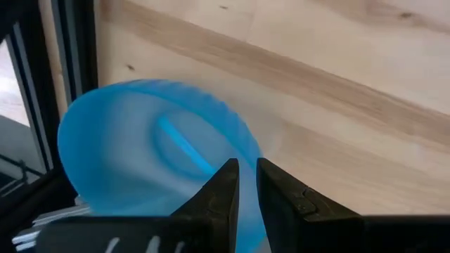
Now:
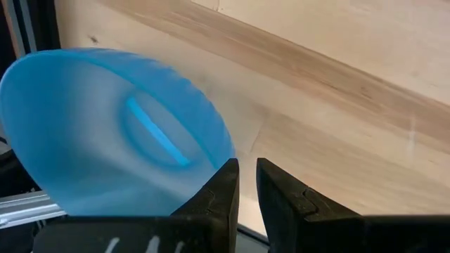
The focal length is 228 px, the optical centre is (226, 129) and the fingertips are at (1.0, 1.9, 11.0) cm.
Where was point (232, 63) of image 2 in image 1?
[260, 85]
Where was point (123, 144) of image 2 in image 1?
[153, 159]
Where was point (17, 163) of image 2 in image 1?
[64, 177]
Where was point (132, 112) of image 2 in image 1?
[163, 130]
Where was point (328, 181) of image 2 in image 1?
[343, 183]
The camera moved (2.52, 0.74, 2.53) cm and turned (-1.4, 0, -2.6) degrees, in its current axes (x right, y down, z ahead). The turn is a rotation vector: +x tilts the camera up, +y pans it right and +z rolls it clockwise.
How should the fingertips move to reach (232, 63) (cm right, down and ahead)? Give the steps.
Match in image 1: (260, 85)
Lens distortion: small
Without the rotation = (260, 85) rotated by (1.4, 0, 2.6) degrees = (262, 81)
Disparity in x = 262 - 232 = 30 px
Pixels from centre = 262 - 226 = 36 px
Depth = (focal length * move right - pixels from centre * move ahead) / disparity = (228 * 2.52 - 36 * 2.53) / 30 = (574.56 - 91.08) / 30 = 483.48 / 30 = 16.1 cm
Right of the camera = (x - centre x) * depth / focal length = (232 - 226) * 16.1 / 228 = 0.4 cm
Down from the camera = (y - centre y) * depth / focal length = (63 - 129) * 16.1 / 228 = -4.7 cm
From the fingertips = (right, down, depth) - fingertips = (0.4, -4.7, 16.1) - (1.0, 1.9, 11.0) = (-0.6, -6.6, 5.1) cm
Would the fingertips close on that exact spot? no
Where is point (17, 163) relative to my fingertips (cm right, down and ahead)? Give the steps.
Match in image 1: (64, 177)
Lens distortion: small
Without the rotation = (64, 177) rotated by (1.4, 0, 2.6) degrees = (63, 164)
Disparity in x = 63 - 17 = 46 px
Pixels from centre = 63 - 226 = -163 px
Depth = (focal length * move right - pixels from centre * move ahead) / disparity = (228 * 2.52 - (-163) * 2.53) / 46 = (574.56 - (-412.39)) / 46 = 986.95 / 46 = 21.5 cm
Right of the camera ≈ -20.0 cm
Down from the camera ≈ 3.3 cm
From the fingertips = (right, down, depth) - fingertips = (-20.0, 3.3, 21.5) - (1.0, 1.9, 11.0) = (-21.0, 1.4, 10.5) cm
Would the fingertips close on that exact spot? no
